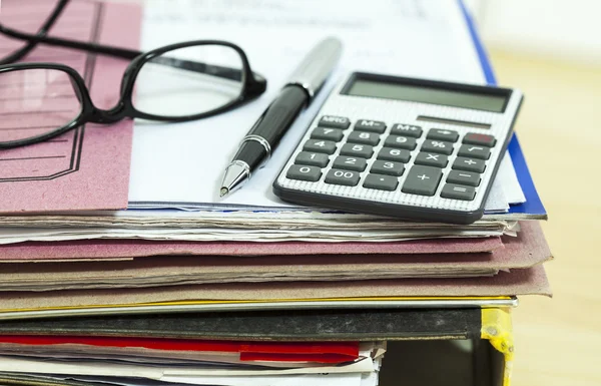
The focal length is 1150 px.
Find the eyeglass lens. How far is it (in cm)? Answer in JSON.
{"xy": [189, 81], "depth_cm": 53.7}
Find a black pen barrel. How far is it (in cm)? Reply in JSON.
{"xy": [272, 125], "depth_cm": 47.3}
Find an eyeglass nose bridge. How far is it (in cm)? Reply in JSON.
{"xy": [105, 114], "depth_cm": 48.1}
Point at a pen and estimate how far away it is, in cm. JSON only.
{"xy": [281, 113], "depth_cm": 48.2}
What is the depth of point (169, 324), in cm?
43.3
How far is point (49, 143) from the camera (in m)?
0.466
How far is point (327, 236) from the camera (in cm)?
42.7
